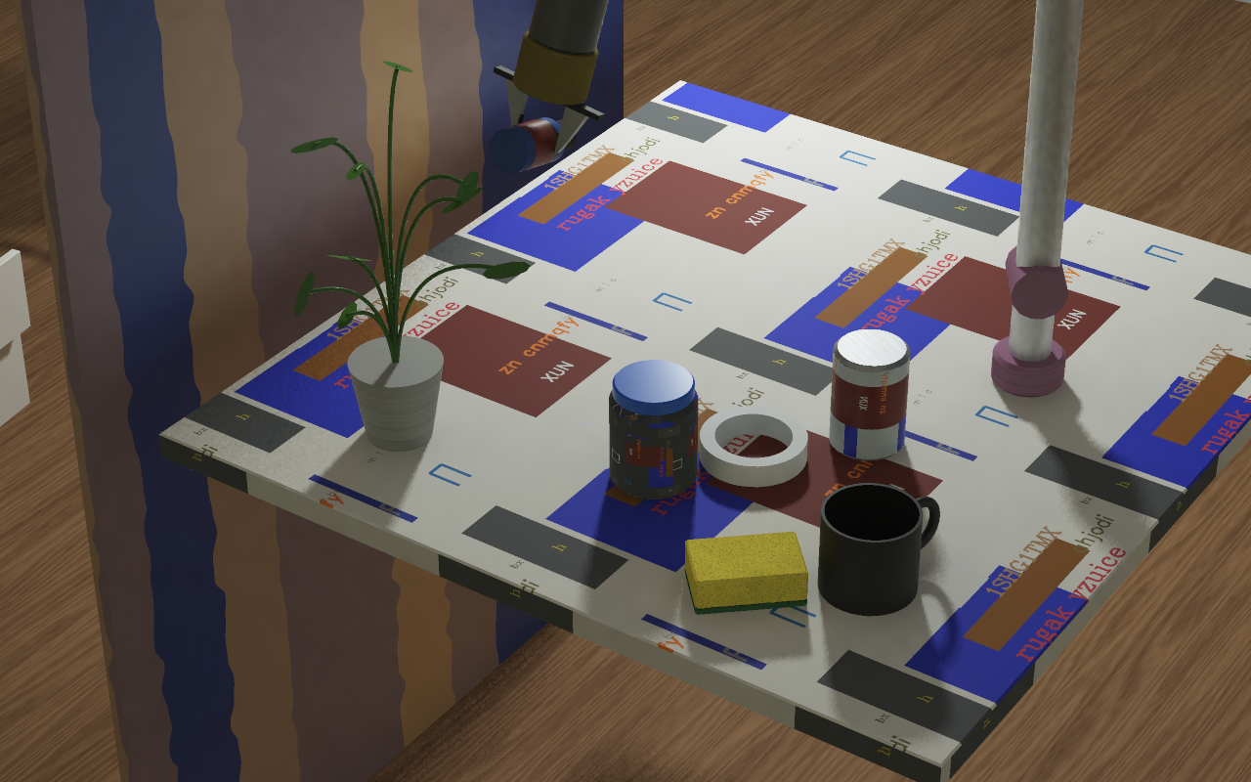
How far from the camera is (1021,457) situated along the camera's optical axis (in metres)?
2.67

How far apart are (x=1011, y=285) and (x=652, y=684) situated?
1.07 meters

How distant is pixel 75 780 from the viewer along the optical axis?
342.8 centimetres

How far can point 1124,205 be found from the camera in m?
4.65

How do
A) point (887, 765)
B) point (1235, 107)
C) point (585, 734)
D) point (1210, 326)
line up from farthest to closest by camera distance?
point (1235, 107)
point (585, 734)
point (1210, 326)
point (887, 765)

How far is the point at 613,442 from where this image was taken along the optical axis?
259.4 cm

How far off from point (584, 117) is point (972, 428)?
19.52 inches

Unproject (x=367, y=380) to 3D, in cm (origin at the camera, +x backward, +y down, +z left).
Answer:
(-262.9, -1.0, 24.7)

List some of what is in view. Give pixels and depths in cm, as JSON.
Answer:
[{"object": "can", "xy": [869, 394], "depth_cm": 261.5}, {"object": "sponge", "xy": [746, 573], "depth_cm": 245.0}]

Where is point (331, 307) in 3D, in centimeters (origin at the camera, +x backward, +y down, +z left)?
(-304.2, -9.3, 32.6)

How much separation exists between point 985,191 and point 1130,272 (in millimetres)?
226

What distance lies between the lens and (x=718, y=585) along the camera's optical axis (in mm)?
2443

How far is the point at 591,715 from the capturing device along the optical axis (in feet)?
11.59

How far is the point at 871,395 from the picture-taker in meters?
2.62

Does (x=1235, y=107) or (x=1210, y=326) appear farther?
(x=1235, y=107)

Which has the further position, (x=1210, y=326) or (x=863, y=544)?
(x=1210, y=326)

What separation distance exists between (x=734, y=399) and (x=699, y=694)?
90.1 cm

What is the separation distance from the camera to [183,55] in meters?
2.70
